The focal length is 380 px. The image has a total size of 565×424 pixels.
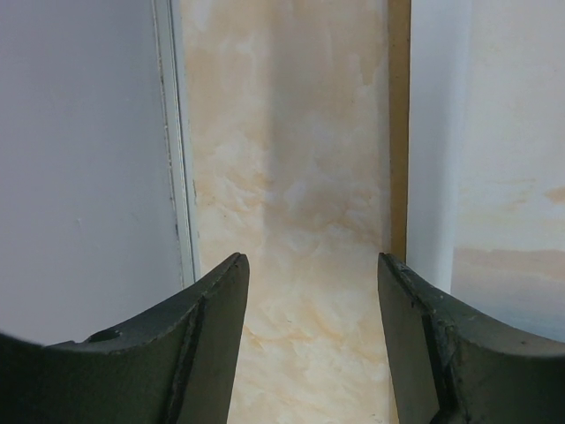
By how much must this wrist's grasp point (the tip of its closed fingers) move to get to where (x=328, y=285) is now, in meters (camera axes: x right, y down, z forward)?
(0.009, 0.014, 0.022)

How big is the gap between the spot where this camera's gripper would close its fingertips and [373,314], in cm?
4.1

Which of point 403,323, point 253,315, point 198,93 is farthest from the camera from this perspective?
point 253,315

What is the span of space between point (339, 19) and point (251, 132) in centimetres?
5.7

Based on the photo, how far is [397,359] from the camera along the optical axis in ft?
0.36

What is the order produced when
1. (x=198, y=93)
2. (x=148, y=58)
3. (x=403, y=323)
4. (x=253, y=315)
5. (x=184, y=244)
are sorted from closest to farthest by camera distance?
1. (x=403, y=323)
2. (x=198, y=93)
3. (x=253, y=315)
4. (x=148, y=58)
5. (x=184, y=244)

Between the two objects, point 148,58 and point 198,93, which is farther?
point 148,58

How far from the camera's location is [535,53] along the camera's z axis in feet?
0.34

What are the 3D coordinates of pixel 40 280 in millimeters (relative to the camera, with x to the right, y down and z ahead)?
(-117, 33, 193)

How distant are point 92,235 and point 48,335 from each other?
0.177 ft

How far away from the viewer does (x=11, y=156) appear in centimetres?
16.8

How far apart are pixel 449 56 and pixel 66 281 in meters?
0.21

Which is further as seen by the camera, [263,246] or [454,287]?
[263,246]

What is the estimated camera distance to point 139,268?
9.92 inches

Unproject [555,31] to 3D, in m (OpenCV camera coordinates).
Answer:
(0.077, -0.051, 0.101)

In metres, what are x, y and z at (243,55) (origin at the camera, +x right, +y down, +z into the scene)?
(-0.015, -0.062, 0.152)

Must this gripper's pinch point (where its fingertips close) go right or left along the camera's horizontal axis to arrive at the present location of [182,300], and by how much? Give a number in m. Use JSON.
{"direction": "left", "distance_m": 0.037}

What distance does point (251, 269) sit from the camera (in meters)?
0.19

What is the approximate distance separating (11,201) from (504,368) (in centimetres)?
19.3

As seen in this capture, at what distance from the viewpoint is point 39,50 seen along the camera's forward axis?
6.63 inches

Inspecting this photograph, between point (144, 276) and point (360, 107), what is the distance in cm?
18.8

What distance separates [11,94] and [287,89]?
0.371ft

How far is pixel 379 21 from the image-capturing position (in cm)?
12.3

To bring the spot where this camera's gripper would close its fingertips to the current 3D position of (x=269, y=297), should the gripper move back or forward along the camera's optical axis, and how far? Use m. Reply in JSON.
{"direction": "forward", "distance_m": 0.042}

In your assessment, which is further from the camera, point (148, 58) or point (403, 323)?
point (148, 58)

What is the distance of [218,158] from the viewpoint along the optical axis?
176 millimetres

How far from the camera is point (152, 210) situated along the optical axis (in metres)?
0.25
